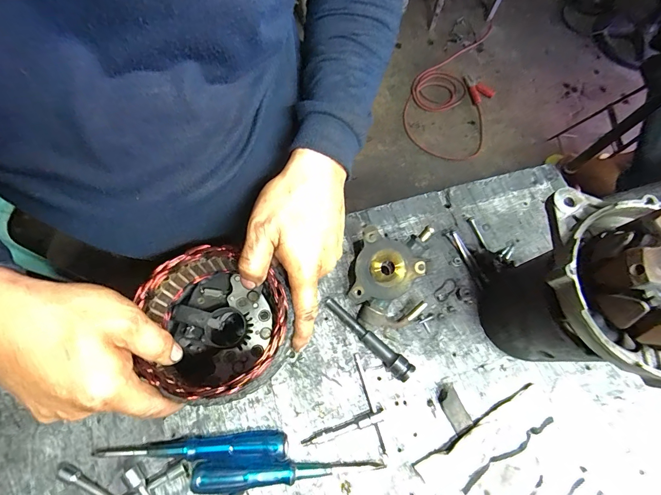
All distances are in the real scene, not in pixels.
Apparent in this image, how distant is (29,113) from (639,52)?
87.27 inches

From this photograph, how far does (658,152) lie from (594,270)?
3.346ft

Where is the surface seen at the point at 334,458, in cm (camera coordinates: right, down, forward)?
(0.4, 23.1, 37.1)

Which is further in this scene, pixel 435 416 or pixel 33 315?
pixel 435 416

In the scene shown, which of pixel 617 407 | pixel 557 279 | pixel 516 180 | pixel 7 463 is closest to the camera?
pixel 557 279

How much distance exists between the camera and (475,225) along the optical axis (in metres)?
0.461

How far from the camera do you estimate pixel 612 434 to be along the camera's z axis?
1.287 feet

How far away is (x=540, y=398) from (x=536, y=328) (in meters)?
0.128

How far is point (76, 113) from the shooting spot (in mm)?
213

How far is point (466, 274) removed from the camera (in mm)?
443

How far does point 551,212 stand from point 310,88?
0.244 metres

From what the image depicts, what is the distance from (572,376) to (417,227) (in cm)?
25.8

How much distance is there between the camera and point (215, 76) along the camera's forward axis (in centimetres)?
24.1

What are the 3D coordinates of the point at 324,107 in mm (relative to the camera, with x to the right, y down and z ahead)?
(-5, -118, 286)

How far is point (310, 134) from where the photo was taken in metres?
0.287

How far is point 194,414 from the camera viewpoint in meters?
0.380

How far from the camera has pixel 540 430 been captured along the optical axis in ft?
1.236

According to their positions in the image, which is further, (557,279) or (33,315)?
(557,279)

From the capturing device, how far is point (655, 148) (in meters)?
0.956

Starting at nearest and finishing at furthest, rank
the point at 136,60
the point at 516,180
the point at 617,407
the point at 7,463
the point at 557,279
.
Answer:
the point at 136,60, the point at 557,279, the point at 7,463, the point at 617,407, the point at 516,180

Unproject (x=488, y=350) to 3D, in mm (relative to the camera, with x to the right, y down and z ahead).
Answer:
(194, 126, 416)

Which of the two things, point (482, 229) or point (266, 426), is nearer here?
point (266, 426)

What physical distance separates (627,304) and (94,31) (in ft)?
1.253
